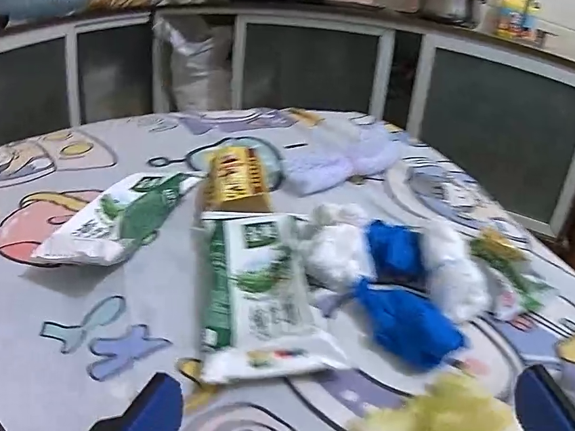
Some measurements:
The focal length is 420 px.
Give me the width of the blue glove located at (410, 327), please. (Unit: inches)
Approximately 1.8 inches.
